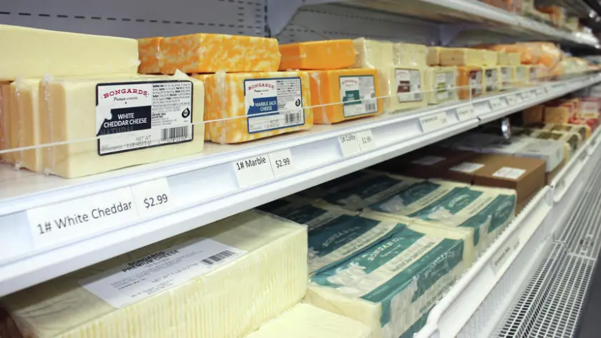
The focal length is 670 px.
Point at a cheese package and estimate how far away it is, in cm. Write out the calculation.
Location: (119, 121)
Opposite edges: (40, 133), (202, 111)
Span in pixels = sqrt((202 - 40)**2 + (133 - 111)**2) = 163 px
Actual span ~ 13.1 cm
Depth = focal length * actual span / span in pixels = 670 * 13.1 / 163 = 53.8 cm
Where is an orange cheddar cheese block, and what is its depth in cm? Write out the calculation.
Location: (218, 54)
Opposite edges: (158, 56), (278, 53)
Span in pixels = sqrt((278 - 158)**2 + (56 - 53)**2) = 120 px
Actual span ~ 12.1 cm
Depth = focal length * actual span / span in pixels = 670 * 12.1 / 120 = 67.6 cm
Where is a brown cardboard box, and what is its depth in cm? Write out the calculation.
Location: (513, 174)
Opposite edges: (474, 173), (544, 176)
Span in pixels = sqrt((544 - 474)**2 + (176 - 173)**2) = 70 px
Actual span ~ 13.3 cm
Depth = focal length * actual span / span in pixels = 670 * 13.3 / 70 = 127.3 cm
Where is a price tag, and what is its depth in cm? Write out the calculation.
Location: (81, 216)
Opposite edges: (31, 231), (135, 204)
Span in pixels = sqrt((135 - 31)**2 + (231 - 204)**2) = 107 px
Actual span ~ 7.7 cm
Depth = focal length * actual span / span in pixels = 670 * 7.7 / 107 = 48.2 cm
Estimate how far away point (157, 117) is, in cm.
56.6
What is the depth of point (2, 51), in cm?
54.9
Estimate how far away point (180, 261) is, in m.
0.621
